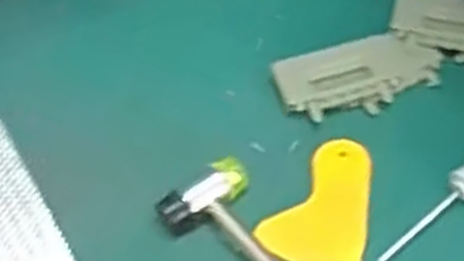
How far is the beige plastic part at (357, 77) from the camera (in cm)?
63.3
